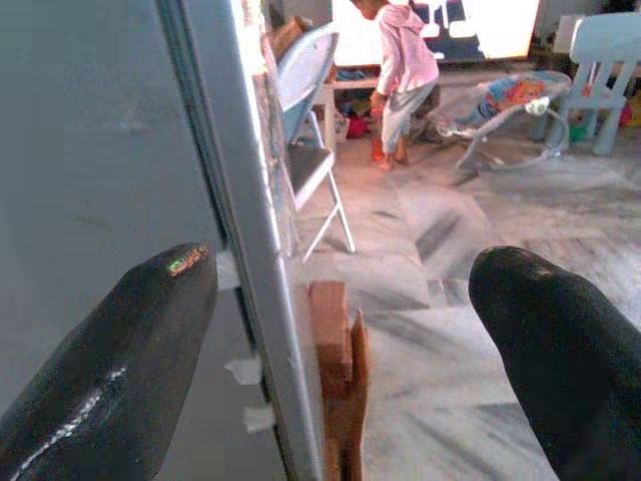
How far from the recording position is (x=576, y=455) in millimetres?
67

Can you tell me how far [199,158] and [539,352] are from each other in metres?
0.240

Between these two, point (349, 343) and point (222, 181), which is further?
point (349, 343)

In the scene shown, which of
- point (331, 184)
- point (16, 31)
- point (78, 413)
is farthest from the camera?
point (331, 184)

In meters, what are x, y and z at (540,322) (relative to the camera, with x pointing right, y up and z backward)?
(0.040, -0.015, -0.075)

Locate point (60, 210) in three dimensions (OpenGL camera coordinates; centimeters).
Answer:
(-18.3, 2.1, -28.2)

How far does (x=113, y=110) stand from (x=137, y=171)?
0.041 metres

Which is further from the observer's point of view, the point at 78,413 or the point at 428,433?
the point at 428,433

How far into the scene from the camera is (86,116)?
24.5 centimetres

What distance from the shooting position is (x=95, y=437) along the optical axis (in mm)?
56

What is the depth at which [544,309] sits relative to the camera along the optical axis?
0.074 m

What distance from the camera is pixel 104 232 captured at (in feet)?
0.969

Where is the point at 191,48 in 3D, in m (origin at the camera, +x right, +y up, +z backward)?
(-0.075, 0.109, -0.229)

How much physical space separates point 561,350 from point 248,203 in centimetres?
24.7

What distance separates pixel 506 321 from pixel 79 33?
0.820ft

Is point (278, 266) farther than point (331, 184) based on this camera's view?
No

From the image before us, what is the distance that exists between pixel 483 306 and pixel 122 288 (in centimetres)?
7.8

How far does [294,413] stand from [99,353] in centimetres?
42.6

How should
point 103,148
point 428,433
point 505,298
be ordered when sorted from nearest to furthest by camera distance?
point 505,298, point 103,148, point 428,433

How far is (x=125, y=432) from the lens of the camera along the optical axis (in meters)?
0.060

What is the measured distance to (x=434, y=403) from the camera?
3.081 ft

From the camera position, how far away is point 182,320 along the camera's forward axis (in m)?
0.078

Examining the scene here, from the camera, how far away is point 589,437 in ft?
0.211
